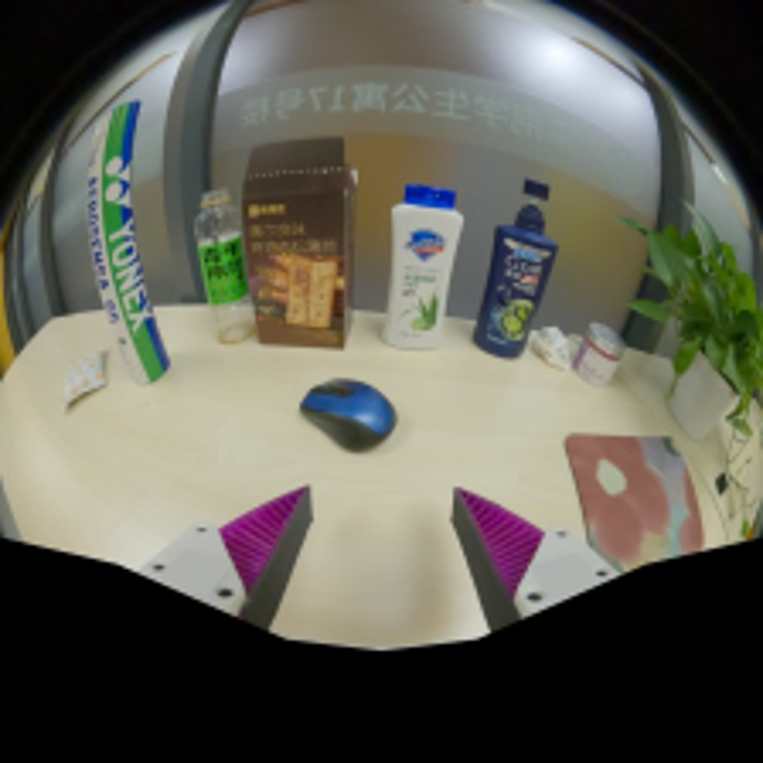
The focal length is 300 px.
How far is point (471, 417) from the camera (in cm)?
29.9
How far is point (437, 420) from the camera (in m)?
0.292
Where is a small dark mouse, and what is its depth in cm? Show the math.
Location: (352, 413)
Opposite edges: (331, 433), (369, 389)
Size in pixels = sqrt((369 - 331)^2 + (433 - 389)^2) = 58 px
True size ≈ 5.0 cm
Depth = focal length * true size / size in pixels = 300 * 5.0 / 58 = 25.9 cm
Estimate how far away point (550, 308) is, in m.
0.513
